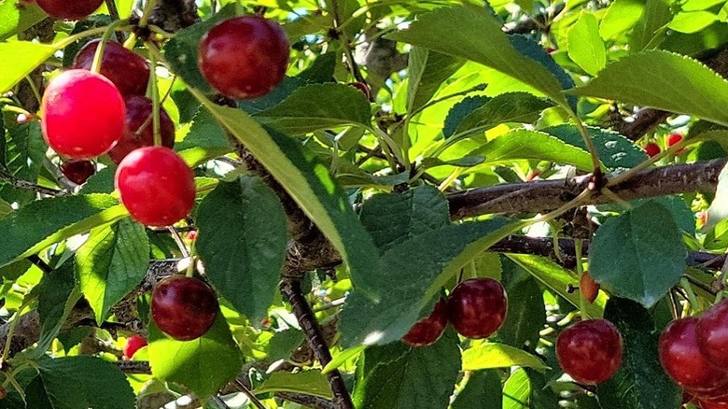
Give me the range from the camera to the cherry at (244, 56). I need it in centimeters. 28.3
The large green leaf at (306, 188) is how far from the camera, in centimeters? 26.5
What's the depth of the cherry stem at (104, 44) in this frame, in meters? 0.304
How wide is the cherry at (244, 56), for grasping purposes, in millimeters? 20
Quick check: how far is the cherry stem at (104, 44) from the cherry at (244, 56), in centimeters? 4.2
